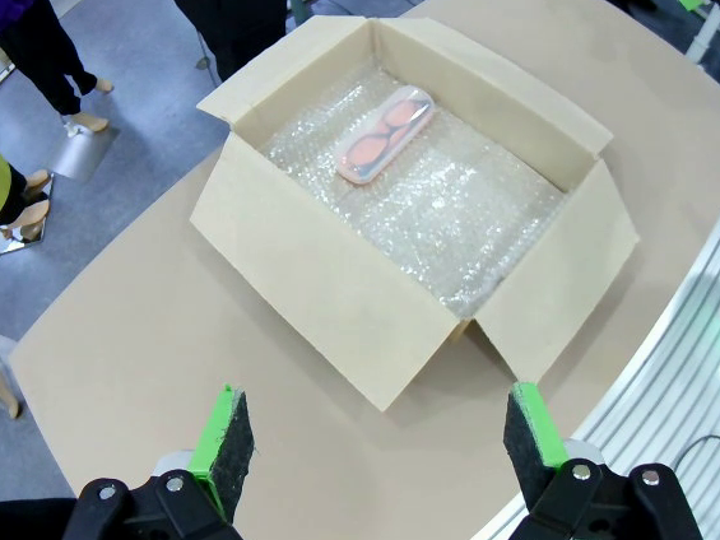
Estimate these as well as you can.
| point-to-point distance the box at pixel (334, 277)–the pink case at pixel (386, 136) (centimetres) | 22 |
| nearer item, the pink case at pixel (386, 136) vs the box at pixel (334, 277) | box |
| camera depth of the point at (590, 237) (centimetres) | 46 |
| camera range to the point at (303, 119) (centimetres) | 60 |
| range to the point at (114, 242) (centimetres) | 60 |
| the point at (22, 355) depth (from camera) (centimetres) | 55 |
